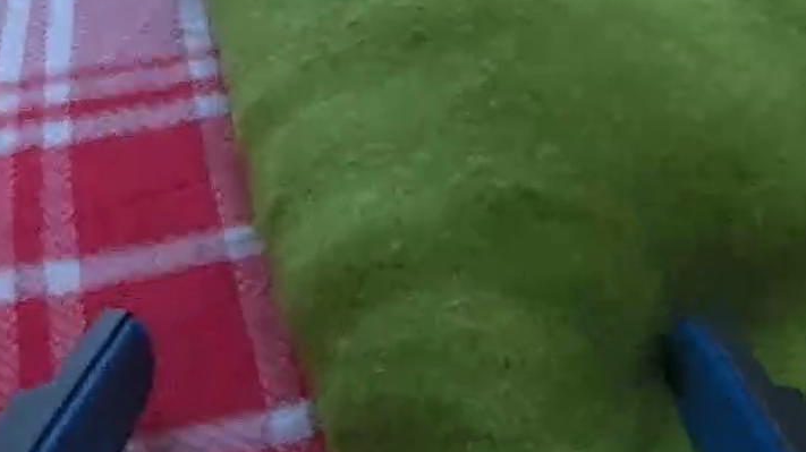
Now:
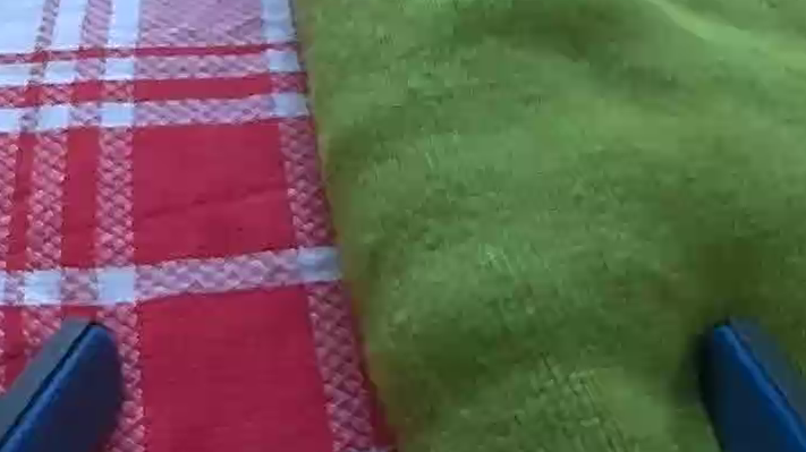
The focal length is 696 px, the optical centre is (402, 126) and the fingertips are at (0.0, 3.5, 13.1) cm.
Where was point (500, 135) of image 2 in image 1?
[416, 123]
